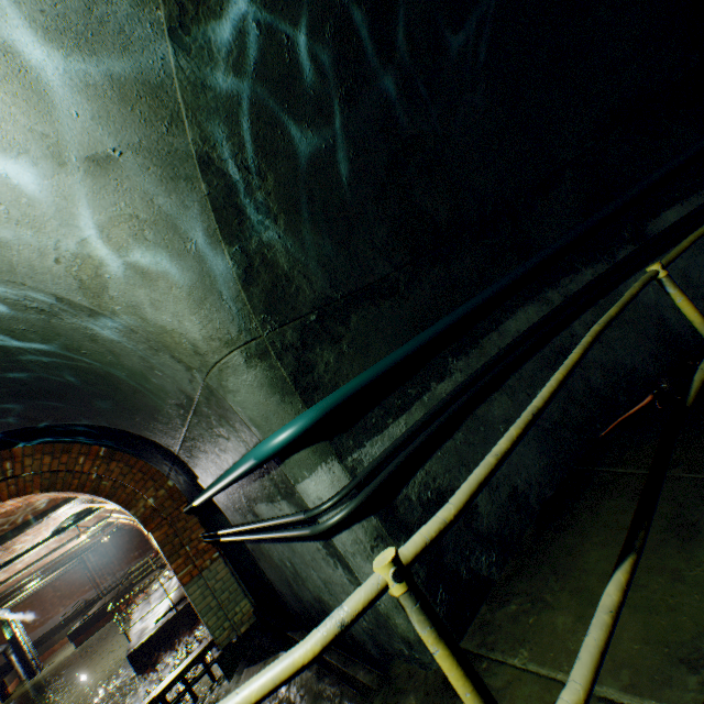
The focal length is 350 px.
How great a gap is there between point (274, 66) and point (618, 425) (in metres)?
3.87

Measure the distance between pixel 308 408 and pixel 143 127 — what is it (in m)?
1.75

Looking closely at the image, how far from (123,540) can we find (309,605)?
125 feet

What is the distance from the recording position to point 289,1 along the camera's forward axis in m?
1.99

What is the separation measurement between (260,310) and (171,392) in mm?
1184

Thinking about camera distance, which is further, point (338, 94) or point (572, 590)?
point (338, 94)

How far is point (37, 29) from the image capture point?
1414 millimetres

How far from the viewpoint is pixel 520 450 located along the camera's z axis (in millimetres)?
2920

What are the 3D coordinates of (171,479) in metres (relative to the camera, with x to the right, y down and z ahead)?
(-2.94, 2.06, 5.71)

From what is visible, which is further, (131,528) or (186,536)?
(131,528)

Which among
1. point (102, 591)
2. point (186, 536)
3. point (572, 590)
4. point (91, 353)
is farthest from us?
point (102, 591)

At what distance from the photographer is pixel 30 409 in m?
3.99

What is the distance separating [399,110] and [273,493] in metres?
3.13

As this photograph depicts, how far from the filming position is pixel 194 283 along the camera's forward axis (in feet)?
6.75

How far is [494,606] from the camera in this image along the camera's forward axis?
2225 millimetres

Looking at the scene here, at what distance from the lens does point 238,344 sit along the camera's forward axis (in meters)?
2.17

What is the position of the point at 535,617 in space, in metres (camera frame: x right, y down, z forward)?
(1.03, 1.49, 1.97)

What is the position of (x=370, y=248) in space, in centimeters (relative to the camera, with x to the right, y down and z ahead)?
(15, -84, 285)

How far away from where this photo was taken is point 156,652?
10484mm

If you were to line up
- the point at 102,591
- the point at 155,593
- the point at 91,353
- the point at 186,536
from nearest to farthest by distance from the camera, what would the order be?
the point at 91,353 < the point at 186,536 < the point at 155,593 < the point at 102,591

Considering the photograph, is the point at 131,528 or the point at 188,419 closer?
the point at 188,419

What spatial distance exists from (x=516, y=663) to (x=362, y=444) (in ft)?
4.48

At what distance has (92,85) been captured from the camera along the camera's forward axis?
1584 millimetres
